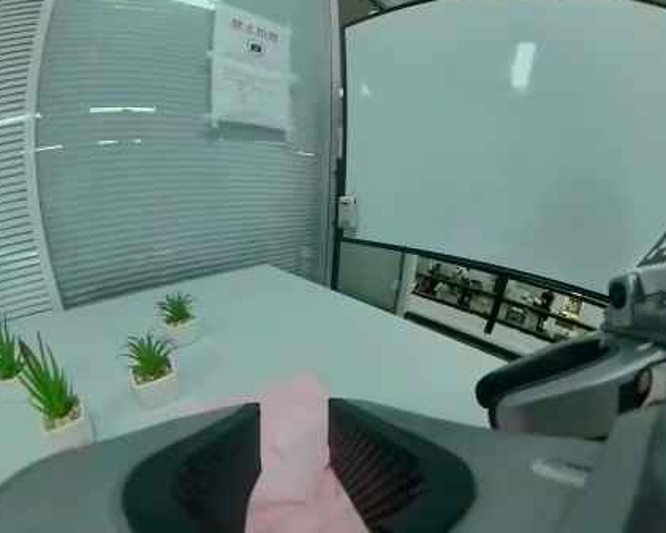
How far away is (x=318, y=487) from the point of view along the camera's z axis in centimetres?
15.6

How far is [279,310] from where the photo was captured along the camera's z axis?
1.629ft

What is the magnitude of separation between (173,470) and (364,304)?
0.53 m

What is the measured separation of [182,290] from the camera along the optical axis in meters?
0.57

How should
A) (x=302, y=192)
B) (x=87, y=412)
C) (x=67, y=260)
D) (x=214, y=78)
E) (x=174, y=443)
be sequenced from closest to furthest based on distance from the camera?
(x=174, y=443) < (x=87, y=412) < (x=67, y=260) < (x=214, y=78) < (x=302, y=192)

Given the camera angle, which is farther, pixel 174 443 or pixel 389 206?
pixel 389 206

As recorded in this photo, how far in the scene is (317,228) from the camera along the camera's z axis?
1.11 meters

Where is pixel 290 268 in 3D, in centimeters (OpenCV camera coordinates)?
(-18.5, 0.6, 103.2)

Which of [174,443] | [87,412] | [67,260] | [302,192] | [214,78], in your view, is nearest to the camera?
[174,443]

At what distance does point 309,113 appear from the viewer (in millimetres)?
931

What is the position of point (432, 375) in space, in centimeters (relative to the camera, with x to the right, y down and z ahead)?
(15.3, 15.9, 33.2)

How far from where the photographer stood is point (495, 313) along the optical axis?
170.3cm

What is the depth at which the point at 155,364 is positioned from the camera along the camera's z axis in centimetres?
21.9

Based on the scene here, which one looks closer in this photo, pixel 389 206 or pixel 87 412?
pixel 87 412

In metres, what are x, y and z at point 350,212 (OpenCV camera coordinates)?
(0.065, -0.196, 0.877)

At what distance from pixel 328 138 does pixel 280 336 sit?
958mm

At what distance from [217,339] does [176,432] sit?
35.2 centimetres

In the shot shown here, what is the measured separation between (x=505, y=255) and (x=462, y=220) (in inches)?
6.40

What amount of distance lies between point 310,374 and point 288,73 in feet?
3.41

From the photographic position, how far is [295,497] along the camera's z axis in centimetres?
14.0

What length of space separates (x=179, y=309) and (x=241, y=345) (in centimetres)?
12.2

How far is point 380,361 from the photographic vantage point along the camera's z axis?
0.36 metres
